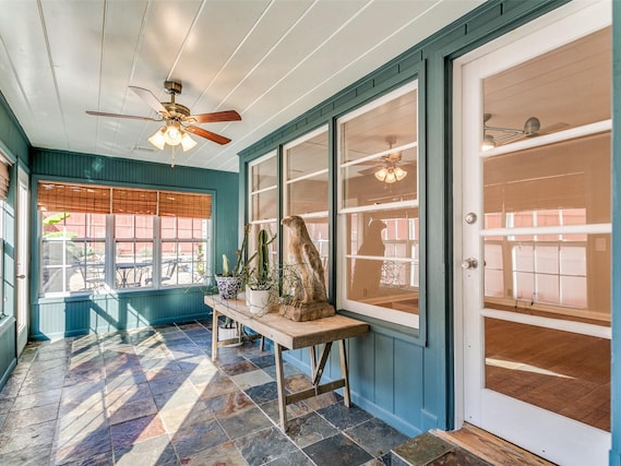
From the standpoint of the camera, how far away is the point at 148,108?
10.3 ft

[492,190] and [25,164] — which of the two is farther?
[25,164]

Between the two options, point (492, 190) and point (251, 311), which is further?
point (251, 311)

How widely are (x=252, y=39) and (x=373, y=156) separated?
1.14 metres

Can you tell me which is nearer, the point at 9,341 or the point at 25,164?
the point at 9,341

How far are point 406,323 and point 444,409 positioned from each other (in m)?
0.55

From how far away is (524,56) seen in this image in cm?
170

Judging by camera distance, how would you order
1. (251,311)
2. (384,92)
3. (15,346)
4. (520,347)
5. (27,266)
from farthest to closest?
(27,266)
(15,346)
(251,311)
(384,92)
(520,347)

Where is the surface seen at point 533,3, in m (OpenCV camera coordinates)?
(1.05, -1.07, 1.56)

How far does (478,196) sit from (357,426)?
1.71m

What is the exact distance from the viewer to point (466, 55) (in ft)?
6.22

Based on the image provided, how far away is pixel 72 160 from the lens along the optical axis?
4.72 m

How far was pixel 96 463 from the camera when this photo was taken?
2.02 metres

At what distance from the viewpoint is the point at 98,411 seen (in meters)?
2.61

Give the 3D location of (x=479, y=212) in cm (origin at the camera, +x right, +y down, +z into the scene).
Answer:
(94, -12, 186)

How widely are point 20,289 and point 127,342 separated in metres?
1.31

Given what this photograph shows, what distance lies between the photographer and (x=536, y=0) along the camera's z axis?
1554mm

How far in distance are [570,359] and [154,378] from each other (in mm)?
3238

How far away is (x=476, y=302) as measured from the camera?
72.9 inches

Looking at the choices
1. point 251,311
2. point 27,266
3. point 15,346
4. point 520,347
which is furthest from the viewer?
point 27,266

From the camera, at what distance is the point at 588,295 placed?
1612 mm

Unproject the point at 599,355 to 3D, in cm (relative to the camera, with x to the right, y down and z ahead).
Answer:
(138, 58, 158)

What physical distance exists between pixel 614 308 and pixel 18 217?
4902 mm
